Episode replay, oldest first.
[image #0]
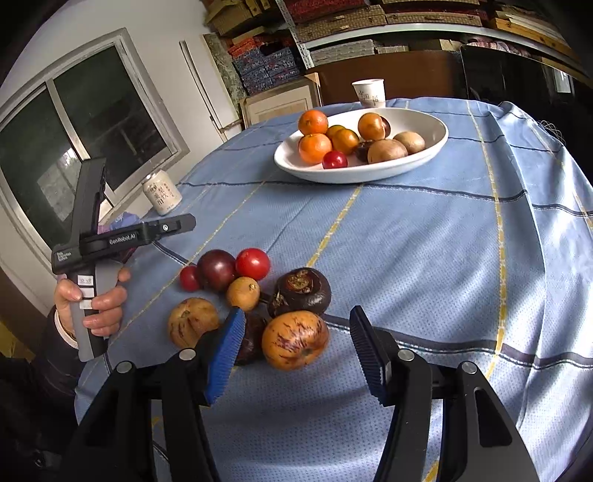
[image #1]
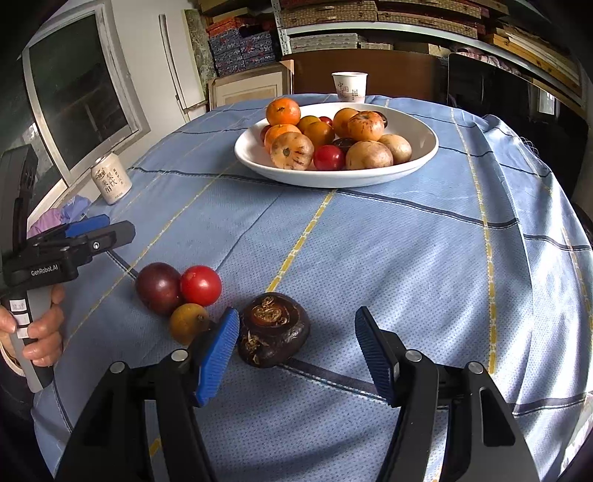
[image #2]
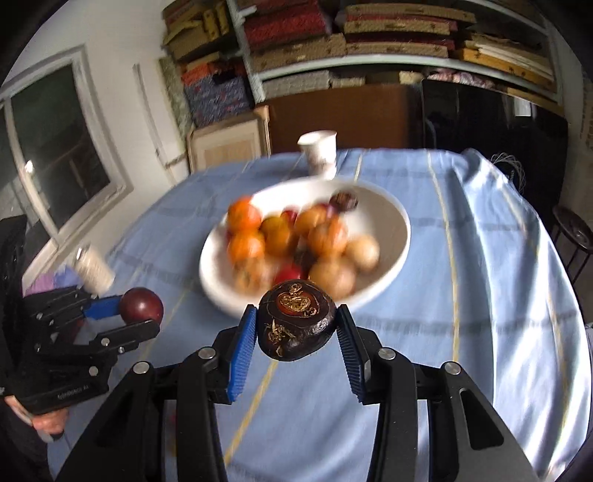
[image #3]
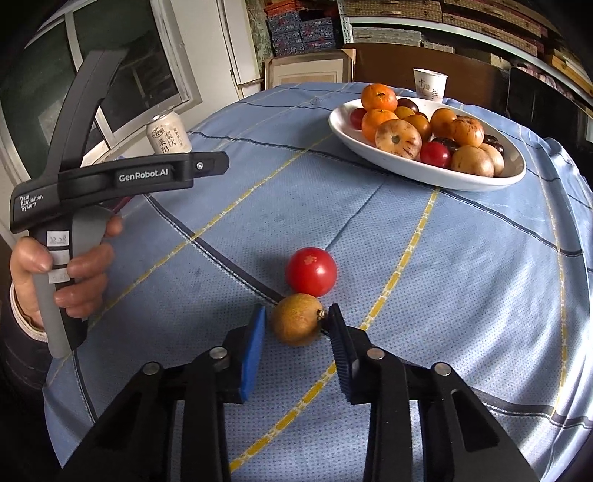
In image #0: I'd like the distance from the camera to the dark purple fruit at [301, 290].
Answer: 15.3 centimetres, roughly.
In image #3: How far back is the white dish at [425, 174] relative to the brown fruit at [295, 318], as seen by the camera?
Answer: About 4.8 centimetres further away.
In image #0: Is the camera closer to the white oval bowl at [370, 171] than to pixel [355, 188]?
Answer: Yes.
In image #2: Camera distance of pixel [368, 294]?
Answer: 18.0 centimetres or so.
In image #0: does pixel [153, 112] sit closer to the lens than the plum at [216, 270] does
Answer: No.
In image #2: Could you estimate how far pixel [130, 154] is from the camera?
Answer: Roughly 105.1 centimetres.
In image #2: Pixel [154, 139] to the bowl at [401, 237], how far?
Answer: ~161.5 centimetres
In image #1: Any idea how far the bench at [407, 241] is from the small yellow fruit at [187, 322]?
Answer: Around 16.9 centimetres, point to point.
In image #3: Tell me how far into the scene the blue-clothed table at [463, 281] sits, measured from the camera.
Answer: Estimated at 12.5 centimetres.
